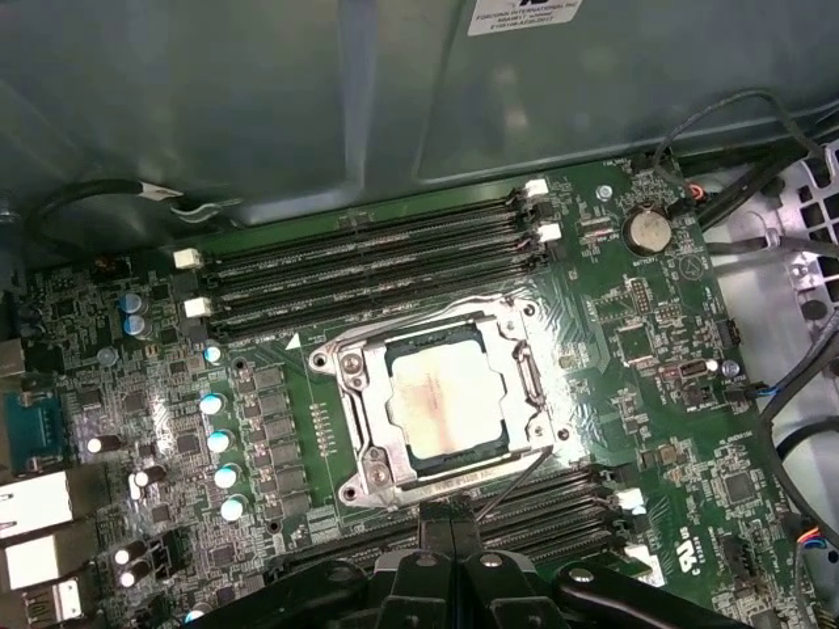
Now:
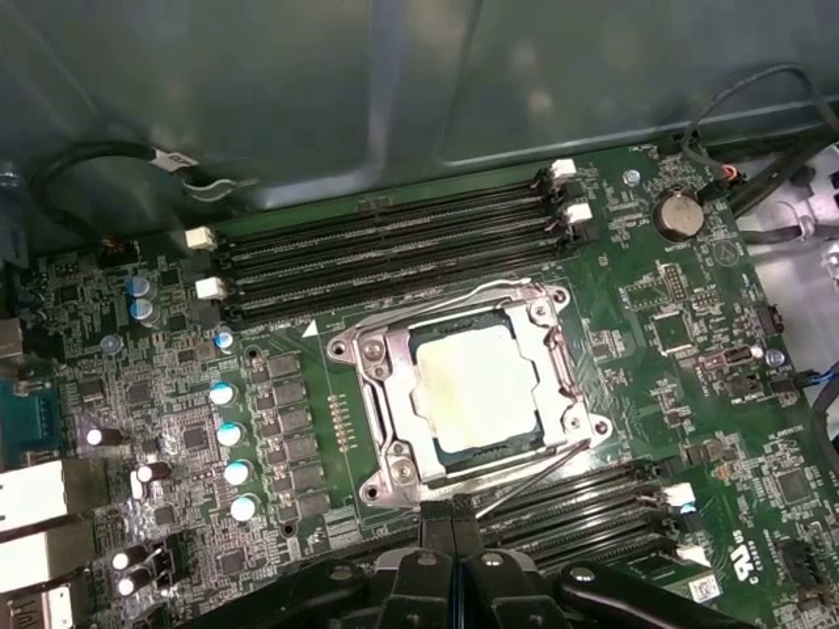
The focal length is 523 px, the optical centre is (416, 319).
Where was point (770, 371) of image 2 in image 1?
[725, 381]
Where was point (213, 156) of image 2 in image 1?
[197, 182]
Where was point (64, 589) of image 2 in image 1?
[72, 582]
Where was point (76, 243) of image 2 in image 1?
[71, 259]
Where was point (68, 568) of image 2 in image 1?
[75, 565]
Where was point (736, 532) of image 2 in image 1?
[682, 529]
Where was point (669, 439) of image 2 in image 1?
[626, 444]
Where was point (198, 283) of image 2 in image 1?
[187, 303]
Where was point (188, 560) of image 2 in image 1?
[183, 553]
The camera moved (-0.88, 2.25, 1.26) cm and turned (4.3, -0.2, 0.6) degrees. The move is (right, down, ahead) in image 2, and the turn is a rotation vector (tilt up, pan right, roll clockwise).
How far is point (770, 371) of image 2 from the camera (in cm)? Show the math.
Same point in image 1: (725, 381)
Lens distortion: small
Without the rotation = (725, 381) rotated by (-4.3, 0.2, -0.6) degrees = (732, 418)
Disparity in y = 418 - 371 = 47 px
Pixels from centre = 418 - 319 = 99 px
Depth = (focal length * move down - pixels from centre * move ahead) / disparity = (523 * 2.25 - 99 * 1.26) / 47 = (1176.75 - 124.74) / 47 = 1052.01 / 47 = 22.4 cm
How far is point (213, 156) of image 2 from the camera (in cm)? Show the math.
Same point in image 1: (197, 182)
Lens distortion: small
Without the rotation = (197, 182) rotated by (-4.3, 0.2, -0.6) degrees = (202, 226)
Disparity in y = 226 - 156 = 70 px
Pixels from centre = 226 - 319 = -93 px
Depth = (focal length * move down - pixels from centre * move ahead) / disparity = (523 * 2.25 - (-93) * 1.26) / 70 = (1176.75 - (-117.18)) / 70 = 1293.93 / 70 = 18.5 cm
